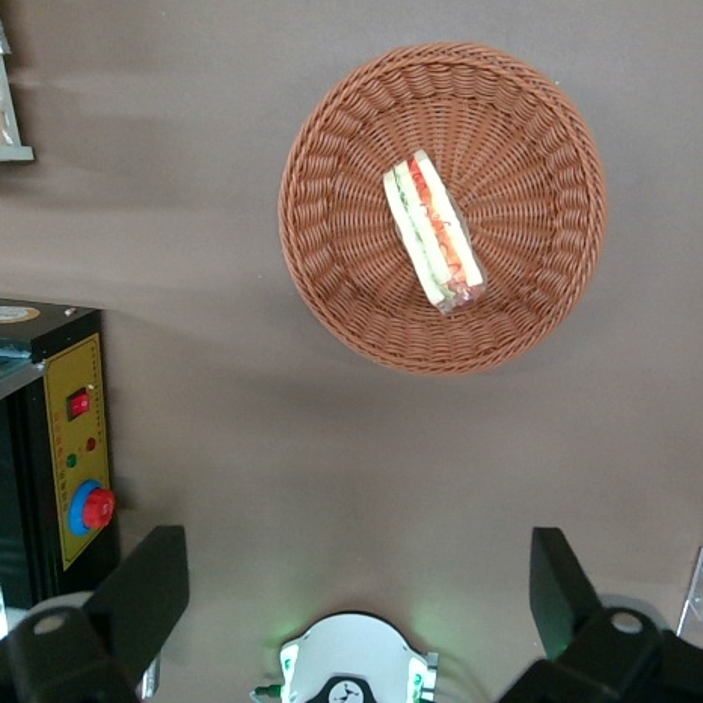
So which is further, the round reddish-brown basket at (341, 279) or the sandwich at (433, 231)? round reddish-brown basket
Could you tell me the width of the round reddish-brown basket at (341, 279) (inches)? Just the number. 11.5
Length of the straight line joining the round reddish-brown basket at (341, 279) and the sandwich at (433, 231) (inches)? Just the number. 5.2
